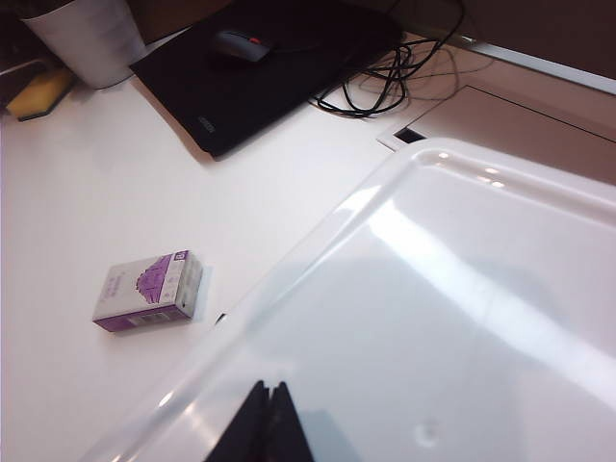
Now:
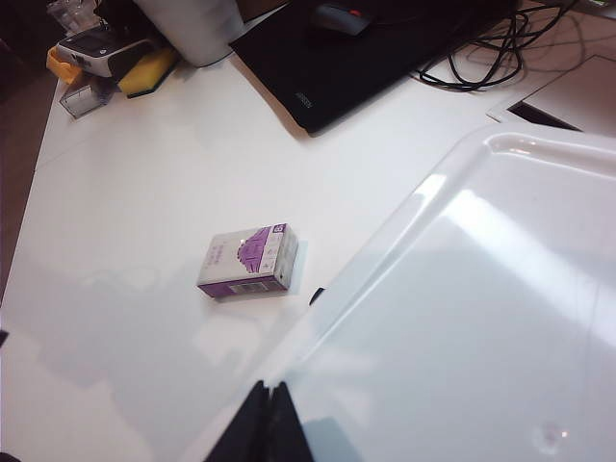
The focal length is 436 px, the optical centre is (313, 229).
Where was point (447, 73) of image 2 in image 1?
[341, 101]
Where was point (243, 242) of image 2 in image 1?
[142, 271]
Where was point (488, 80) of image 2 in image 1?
[377, 107]
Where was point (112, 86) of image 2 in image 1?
[1, 108]
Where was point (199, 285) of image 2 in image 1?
[96, 320]
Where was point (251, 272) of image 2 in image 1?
[151, 303]
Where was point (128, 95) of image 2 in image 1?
[19, 118]
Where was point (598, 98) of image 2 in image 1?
[469, 124]
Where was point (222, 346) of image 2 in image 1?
[122, 382]
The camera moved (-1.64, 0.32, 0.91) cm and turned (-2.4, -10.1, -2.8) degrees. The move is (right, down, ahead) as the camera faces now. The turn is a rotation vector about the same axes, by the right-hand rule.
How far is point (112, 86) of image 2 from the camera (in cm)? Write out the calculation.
Same point in image 1: (1, 108)
Lens distortion: small
Corrected for the turn = (1, 108) rotated by (2.4, 10.1, 2.8) degrees = (108, 89)
Parallax in x = 108 − 112 = -4 px, too small to triangulate
Estimated depth ≈ 87.3 cm
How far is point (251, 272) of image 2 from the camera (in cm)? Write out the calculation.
Same point in image 1: (151, 303)
Lens distortion: small
Corrected for the turn = (151, 303) rotated by (2.4, 10.1, 2.8) degrees = (232, 275)
Parallax in x = 232 − 251 = -19 px
Pixels from centre = 232 − 313 = -81 px
Depth = (focal length × move right − pixels from centre × move ahead) ÷ parallax = (436 × (-1.64) − (-81) × 0.91) ÷ (-19) = (-715.04 − (-73.71)) ÷ (-19) = -641.33 ÷ (-19) = 33.8 cm
